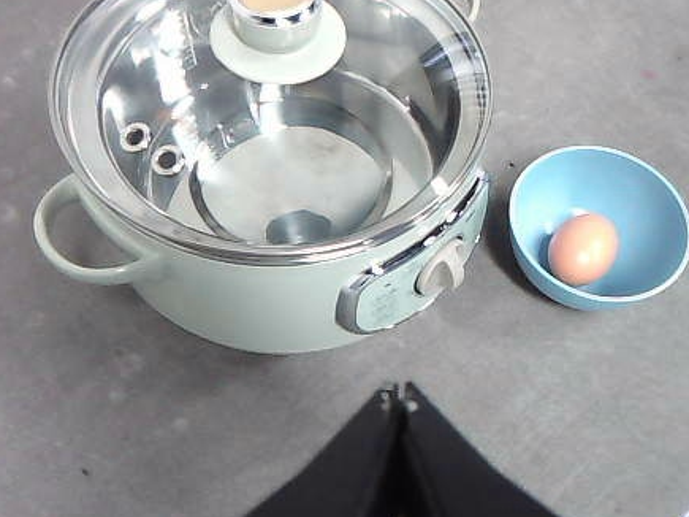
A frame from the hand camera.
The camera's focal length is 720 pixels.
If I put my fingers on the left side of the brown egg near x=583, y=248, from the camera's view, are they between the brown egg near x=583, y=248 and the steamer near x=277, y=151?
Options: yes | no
yes
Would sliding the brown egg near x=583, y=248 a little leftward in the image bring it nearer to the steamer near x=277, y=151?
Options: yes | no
yes
